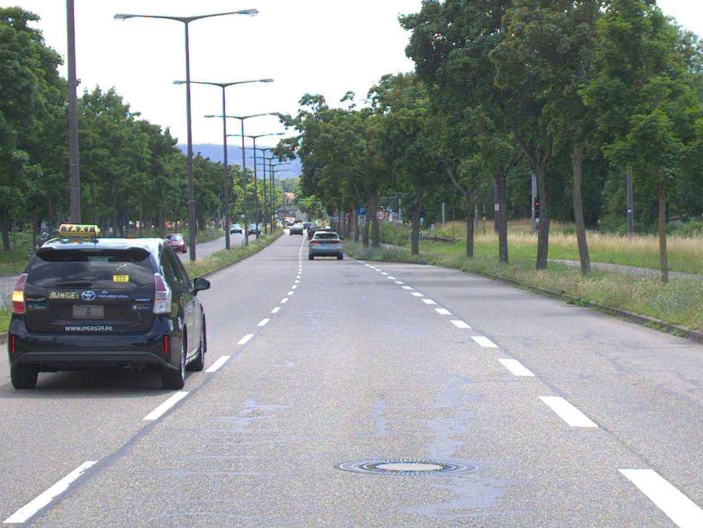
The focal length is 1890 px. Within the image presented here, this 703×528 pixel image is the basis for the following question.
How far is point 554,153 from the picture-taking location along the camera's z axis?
66666 mm

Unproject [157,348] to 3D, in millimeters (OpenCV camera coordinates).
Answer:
(-1849, 800, 18145)

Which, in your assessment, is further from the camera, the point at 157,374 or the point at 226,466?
the point at 157,374

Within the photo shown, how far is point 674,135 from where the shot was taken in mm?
40916

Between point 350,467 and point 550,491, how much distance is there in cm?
174

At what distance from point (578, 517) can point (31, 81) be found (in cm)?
7138

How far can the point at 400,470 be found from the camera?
12856 mm

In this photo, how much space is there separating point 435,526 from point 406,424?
579cm

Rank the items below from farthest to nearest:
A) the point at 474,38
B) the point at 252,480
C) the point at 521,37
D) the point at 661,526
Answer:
the point at 474,38 → the point at 521,37 → the point at 252,480 → the point at 661,526

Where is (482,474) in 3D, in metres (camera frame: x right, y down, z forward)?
(0.88, 1.41, 12.74)

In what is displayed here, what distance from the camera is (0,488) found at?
38.9ft

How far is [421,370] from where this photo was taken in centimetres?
2270

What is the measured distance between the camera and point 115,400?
18169 millimetres

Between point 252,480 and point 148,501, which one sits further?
point 252,480

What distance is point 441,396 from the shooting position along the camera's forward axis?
18601 millimetres

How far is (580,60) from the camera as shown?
5352cm

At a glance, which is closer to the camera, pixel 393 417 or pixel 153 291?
pixel 393 417

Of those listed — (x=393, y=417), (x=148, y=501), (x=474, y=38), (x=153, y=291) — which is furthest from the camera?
(x=474, y=38)

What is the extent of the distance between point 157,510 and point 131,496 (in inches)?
22.9

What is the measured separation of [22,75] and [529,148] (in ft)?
71.0

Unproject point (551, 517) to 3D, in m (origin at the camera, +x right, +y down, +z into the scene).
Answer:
(1.14, 1.44, 10.78)

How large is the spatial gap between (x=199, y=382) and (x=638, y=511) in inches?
397

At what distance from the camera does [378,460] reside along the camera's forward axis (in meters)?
13.5
